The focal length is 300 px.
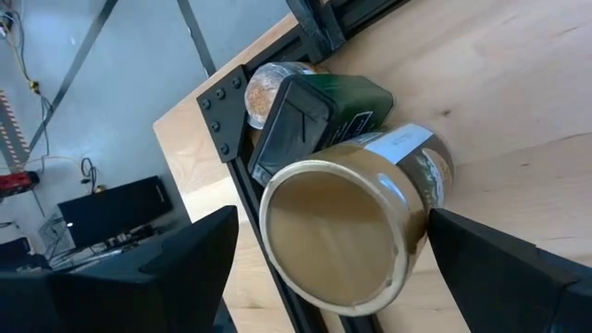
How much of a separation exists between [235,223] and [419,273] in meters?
0.157

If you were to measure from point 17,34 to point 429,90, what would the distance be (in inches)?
156.52

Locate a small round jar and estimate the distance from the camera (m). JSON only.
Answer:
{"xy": [268, 88], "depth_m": 0.167}

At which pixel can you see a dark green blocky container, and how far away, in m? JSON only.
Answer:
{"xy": [318, 117], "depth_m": 0.128}

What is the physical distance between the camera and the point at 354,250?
0.101 meters

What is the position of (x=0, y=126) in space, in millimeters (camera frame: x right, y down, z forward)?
(-3260, -477, 3246)

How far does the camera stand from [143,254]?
0.068m

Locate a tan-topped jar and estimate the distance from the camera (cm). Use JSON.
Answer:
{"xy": [334, 235], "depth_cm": 10.5}

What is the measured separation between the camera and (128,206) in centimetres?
177.5

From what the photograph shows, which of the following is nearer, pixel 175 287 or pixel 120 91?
pixel 175 287

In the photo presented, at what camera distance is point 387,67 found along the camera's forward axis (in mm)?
184

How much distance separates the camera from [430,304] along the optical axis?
0.677 ft

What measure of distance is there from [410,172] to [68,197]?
12.931 feet

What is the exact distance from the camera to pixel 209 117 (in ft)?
0.817

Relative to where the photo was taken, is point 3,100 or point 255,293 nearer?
point 255,293

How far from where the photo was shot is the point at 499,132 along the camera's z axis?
0.160m

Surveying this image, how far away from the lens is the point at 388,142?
120mm

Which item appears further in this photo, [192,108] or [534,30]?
[192,108]

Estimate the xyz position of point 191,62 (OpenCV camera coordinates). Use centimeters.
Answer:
(-55.2, -55.5, 154.0)

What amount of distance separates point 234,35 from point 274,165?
4.482 feet
